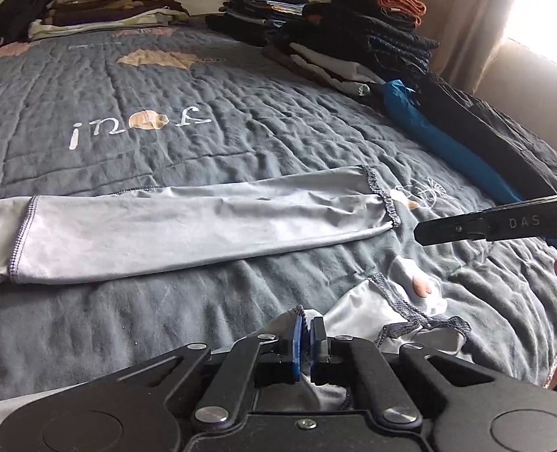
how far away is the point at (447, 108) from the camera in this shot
21.5 in
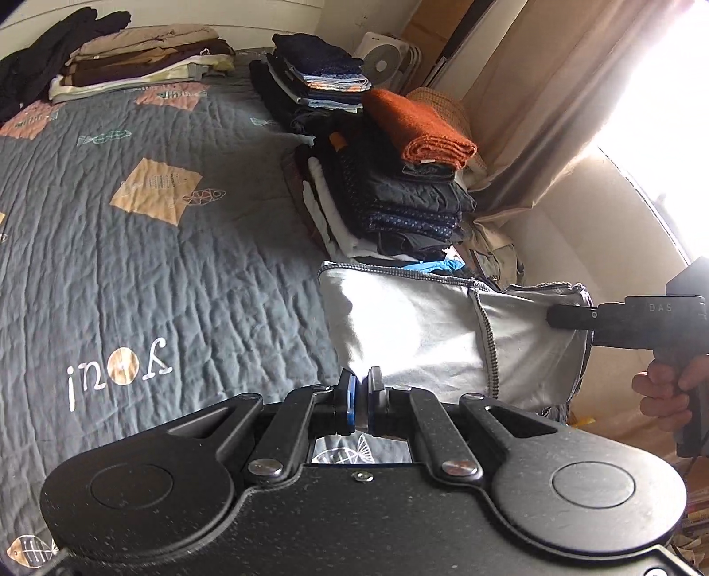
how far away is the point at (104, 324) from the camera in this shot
16.7 in
